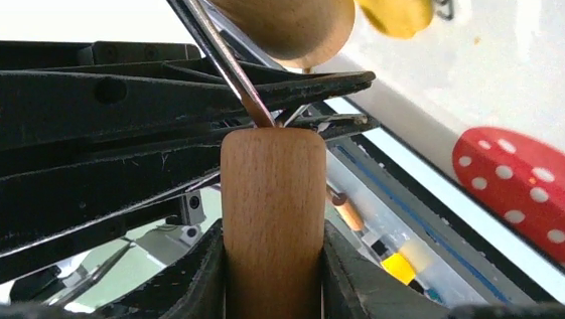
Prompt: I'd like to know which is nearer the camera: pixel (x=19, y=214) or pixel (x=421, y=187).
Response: pixel (x=19, y=214)

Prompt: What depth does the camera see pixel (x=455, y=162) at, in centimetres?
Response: 20.6 cm

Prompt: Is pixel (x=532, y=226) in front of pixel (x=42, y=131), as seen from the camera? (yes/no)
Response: no

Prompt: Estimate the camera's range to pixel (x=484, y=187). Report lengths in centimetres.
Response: 19.6 cm

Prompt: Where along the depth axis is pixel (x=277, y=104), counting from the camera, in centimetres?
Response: 13.4 cm

